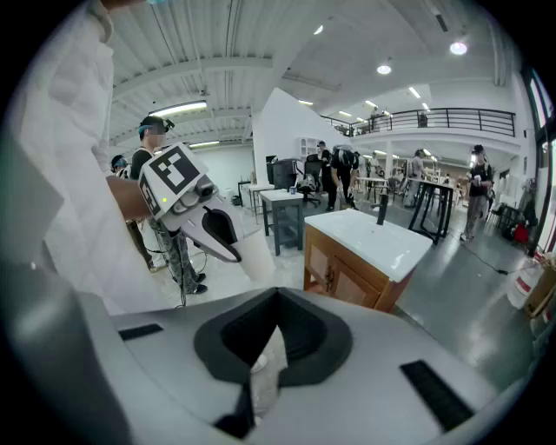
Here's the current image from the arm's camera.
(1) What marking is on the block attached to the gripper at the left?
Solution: A black-and-white square marker pattern
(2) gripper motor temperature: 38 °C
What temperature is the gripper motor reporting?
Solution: 38 °C
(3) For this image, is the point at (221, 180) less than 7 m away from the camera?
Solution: yes
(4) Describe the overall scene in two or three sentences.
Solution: This is a wide, bright indoor workspace with white walls, a grey floor and an upper level with a dark railing. Several people stand around among tables, and a wooden cabinet with a white top sits in the middle. A grey gripper fills the bottom of the view, and another gripper is visible on the left.
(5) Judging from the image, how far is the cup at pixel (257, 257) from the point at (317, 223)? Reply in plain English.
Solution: About 0.57 m apart.
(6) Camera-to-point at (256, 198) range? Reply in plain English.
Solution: 3.15 m from the camera.
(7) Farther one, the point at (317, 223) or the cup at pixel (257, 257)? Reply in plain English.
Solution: Looks like the point at (317, 223).
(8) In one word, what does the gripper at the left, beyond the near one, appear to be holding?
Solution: Cup
